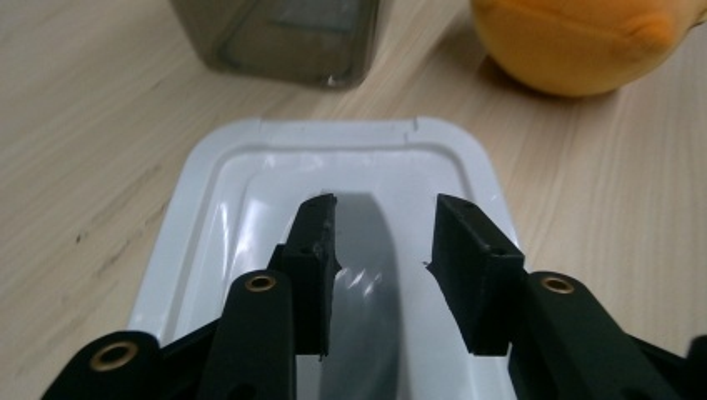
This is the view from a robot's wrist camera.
<question>From the camera, how far is the spot at pixel column 501, row 277? Answer in a sentence.</question>
<answer>From the lens, the spot at pixel column 501, row 277 is about 7.4 cm away.</answer>
<question>How far is the spot at pixel column 501, row 277 to the spot at pixel column 656, row 314? Answer in a sentence.</question>
<answer>The straight-line distance between the spot at pixel column 501, row 277 and the spot at pixel column 656, row 314 is 14.7 cm.</answer>
<question>Checking: how far is the spot at pixel column 264, row 129 from my camera right now? Answer in a sentence.</question>
<answer>The range from the camera to the spot at pixel column 264, row 129 is 21.5 cm.</answer>
<question>Give me the depth of the spot at pixel column 449, row 55. Answer in a sentence.</question>
<answer>From the lens, the spot at pixel column 449, row 55 is about 27.6 cm away.</answer>
